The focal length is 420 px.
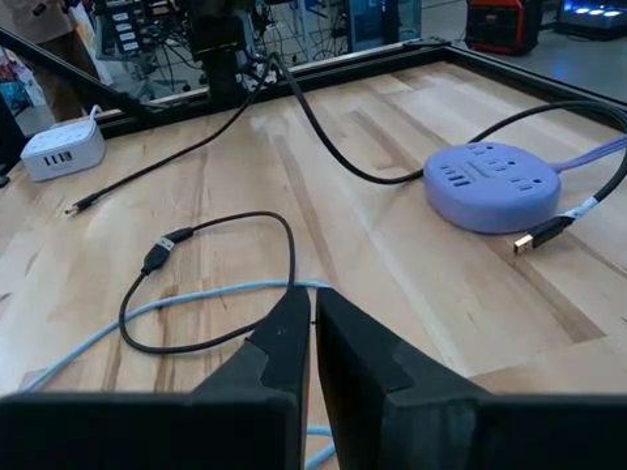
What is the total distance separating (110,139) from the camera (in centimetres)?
65.5

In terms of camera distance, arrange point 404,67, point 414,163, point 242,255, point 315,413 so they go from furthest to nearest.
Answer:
point 404,67, point 414,163, point 242,255, point 315,413

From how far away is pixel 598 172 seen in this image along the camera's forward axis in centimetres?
38.8

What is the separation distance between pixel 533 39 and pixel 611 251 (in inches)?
126.97

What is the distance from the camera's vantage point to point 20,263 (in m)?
0.397

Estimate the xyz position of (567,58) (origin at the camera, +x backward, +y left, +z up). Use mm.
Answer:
(-2868, -1628, 1143)

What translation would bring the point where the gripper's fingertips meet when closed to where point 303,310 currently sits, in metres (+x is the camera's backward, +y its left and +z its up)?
(0.021, 0.002, 0.003)

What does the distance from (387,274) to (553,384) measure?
0.120m

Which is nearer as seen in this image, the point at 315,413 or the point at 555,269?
the point at 315,413

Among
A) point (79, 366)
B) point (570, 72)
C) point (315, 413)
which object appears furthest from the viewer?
point (570, 72)

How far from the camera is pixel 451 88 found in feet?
1.993

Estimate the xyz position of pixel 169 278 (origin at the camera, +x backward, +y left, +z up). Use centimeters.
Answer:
(-34.6, 12.2, -3.7)

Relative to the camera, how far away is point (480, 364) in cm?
24.7

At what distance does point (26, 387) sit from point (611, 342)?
0.366 m

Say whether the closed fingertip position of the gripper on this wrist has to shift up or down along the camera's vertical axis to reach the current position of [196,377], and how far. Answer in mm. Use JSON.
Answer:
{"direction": "down", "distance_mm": 72}

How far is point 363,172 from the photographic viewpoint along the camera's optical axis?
0.423 meters

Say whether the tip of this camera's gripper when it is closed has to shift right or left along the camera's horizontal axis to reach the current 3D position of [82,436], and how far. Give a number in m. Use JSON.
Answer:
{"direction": "left", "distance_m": 0.018}

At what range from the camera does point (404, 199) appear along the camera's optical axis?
396 millimetres

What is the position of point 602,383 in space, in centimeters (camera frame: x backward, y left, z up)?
(-23.0, -14.7, -7.6)

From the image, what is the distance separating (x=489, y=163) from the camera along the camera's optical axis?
0.368 meters

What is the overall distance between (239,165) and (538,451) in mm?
488

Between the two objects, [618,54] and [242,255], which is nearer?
[242,255]

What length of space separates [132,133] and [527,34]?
306.7 centimetres

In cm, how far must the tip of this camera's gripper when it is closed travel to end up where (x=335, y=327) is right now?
2.6

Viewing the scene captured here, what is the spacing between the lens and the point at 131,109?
2.179 feet

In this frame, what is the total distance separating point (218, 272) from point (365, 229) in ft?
0.422

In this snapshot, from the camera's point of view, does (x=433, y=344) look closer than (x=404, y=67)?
Yes
